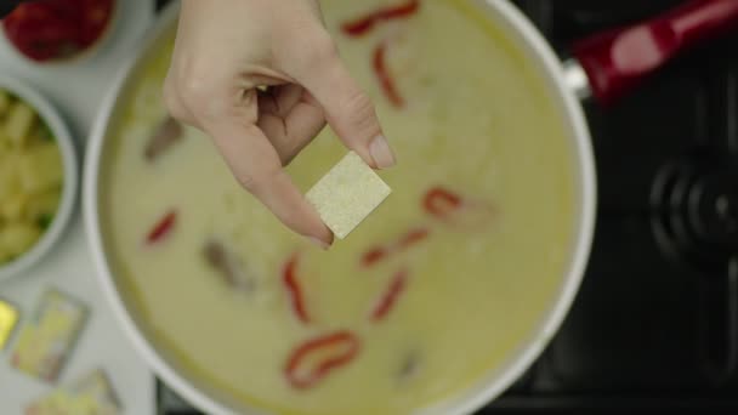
Query: The bouillon cube wrapper located at (49,335) — how long is it?
Result: It comes to about 0.044 m.
Query: Not the length, the width: how wide is the bouillon cube wrapper located at (49,335)?
Result: Roughly 0.026 m.
Query: how wide the red chili pepper slice located at (323,365) is?
Result: 0.018 m wide.
Query: Give your best guess for how wide the yellow bouillon cube located at (347,194) is.
Result: That'd be about 0.023 m.
Query: Determine the length of the red chili pepper slice located at (323,365).
Result: About 0.039 m, I think.
